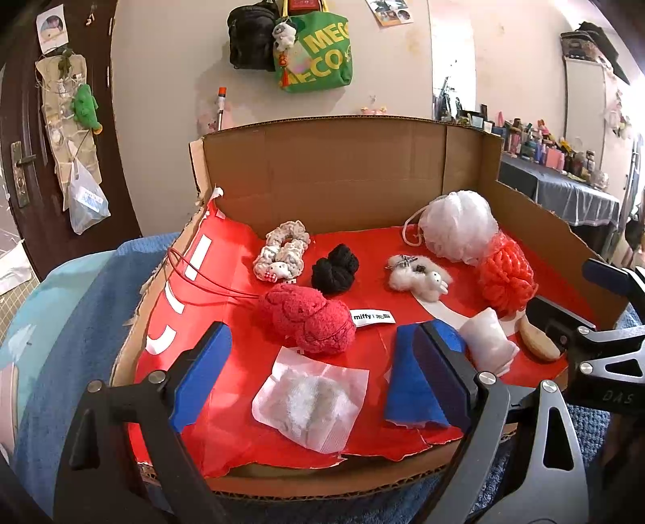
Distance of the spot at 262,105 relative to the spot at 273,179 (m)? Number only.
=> 0.980
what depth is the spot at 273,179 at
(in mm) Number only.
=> 256
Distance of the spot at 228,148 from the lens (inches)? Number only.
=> 9.1
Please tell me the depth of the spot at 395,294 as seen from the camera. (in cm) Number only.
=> 20.3
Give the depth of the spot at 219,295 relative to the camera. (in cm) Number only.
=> 18.3
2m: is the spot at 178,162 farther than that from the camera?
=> No.
